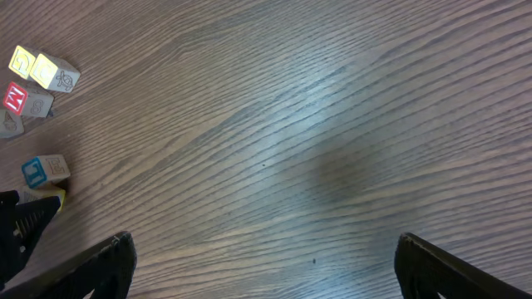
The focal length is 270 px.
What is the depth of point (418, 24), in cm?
24.2
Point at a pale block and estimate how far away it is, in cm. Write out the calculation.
Pixel: (28, 100)
Edge pixels: (27, 115), (30, 84)
Span in pixels = √((30 − 27)² + (115 − 84)²) = 31 px
Physical span ≈ 3.7 cm
Depth = focal length × physical span ÷ span in pixels = 270 × 3.7 ÷ 31 = 32.2 cm
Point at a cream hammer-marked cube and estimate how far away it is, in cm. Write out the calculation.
Pixel: (25, 55)
Edge pixels: (19, 76), (27, 48)
Span in pixels = √((27 − 19)² + (76 − 48)²) = 29 px
Physical span ≈ 3.3 cm
Depth = focal length × physical span ÷ span in pixels = 270 × 3.3 ÷ 29 = 30.7 cm
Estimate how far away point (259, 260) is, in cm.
28.7
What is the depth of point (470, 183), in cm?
24.0
